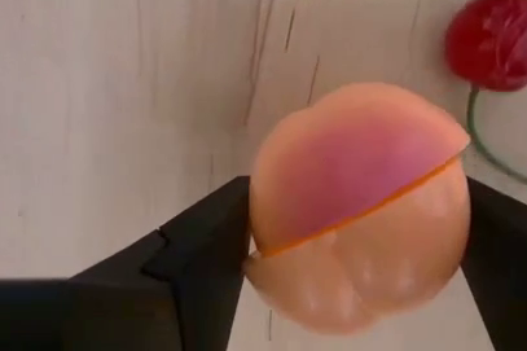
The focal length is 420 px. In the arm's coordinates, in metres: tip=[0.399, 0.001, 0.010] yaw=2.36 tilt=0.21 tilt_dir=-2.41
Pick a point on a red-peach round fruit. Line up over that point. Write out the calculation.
Red-peach round fruit: at (360, 196)
Spot straight below the gripper: (359, 191)
Error right in the picture ~ -0.003 m
Error up in the picture ~ 0.008 m
Picture right, in the arm's axes = (cos(yaw), sin(yaw)) = (cos(2.36), sin(2.36)) = (-0.710, 0.704)
Picture up, in the arm's axes = (-sin(yaw), cos(yaw)) = (-0.704, -0.710)
Move = error right * picture right + error up * picture up = -0.003 * (-0.710, 0.704) + 0.008 * (-0.704, -0.710) = (-0.004, -0.008) m
Target = tip + move = (0.399, 0.001) + (-0.004, -0.008) = (0.395, -0.007) m
Length of the move = sqrt((-0.004)**2 + (-0.008)**2) = 0.009 m
Lined up already (within 0.02 m)? 0.009 < 0.02, so yes
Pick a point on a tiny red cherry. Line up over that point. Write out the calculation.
Tiny red cherry: at (495, 38)
Spot straight below the gripper: (359, 191)
Error right in the picture ~ 0.032 m
Error up in the picture ~ 0.039 m
Picture right, in the arm's axes = (cos(yaw), sin(yaw)) = (cos(2.36), sin(2.36)) = (-0.710, 0.704)
Picture up, in the arm's axes = (-sin(yaw), cos(yaw)) = (-0.704, -0.710)
Move = error right * picture right + error up * picture up = 0.032 * (-0.710, 0.704) + 0.039 * (-0.704, -0.710) = (-0.050, -0.005) m
Target = tip + move = (0.399, 0.001) + (-0.050, -0.005) = (0.349, -0.004) m
Length of the move = sqrt((-0.050)**2 + (-0.005)**2) = 0.050 m
Lined up already (within 0.02 m)? 0.050 >= 0.02, so no
